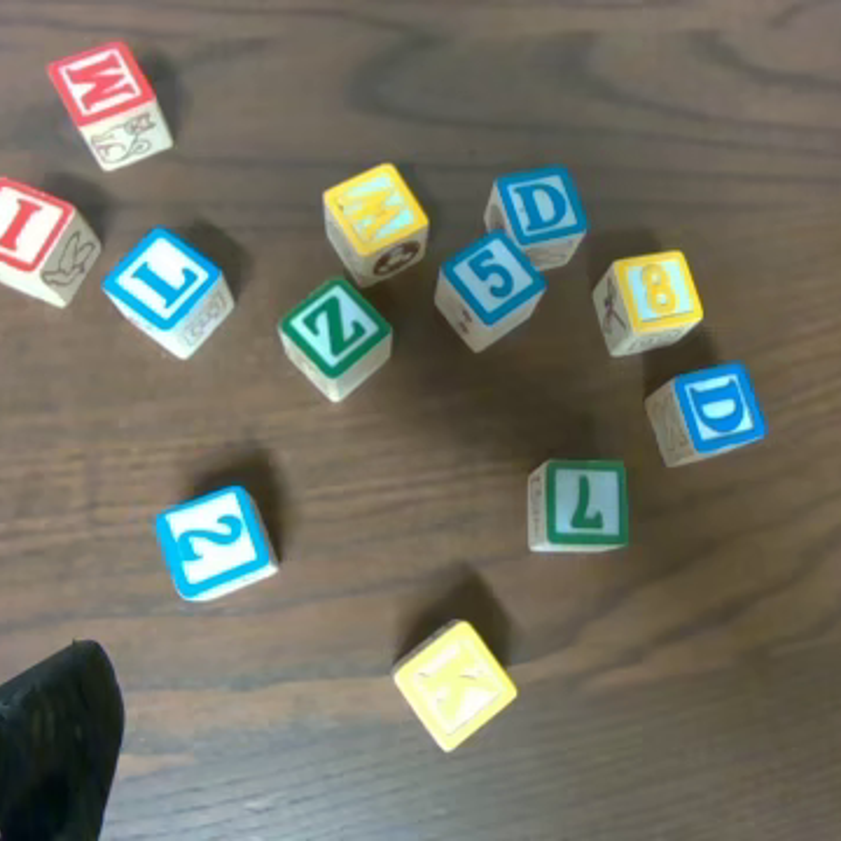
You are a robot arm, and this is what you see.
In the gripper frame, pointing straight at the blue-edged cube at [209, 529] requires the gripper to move down.
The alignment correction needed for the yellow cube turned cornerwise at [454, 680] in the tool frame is 1.1 centimeters left and 11.0 centimeters down.
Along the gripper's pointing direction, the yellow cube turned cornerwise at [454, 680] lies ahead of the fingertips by 11.8 centimeters.
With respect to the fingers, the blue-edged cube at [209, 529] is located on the left.
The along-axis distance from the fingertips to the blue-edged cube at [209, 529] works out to 13.7 centimeters.
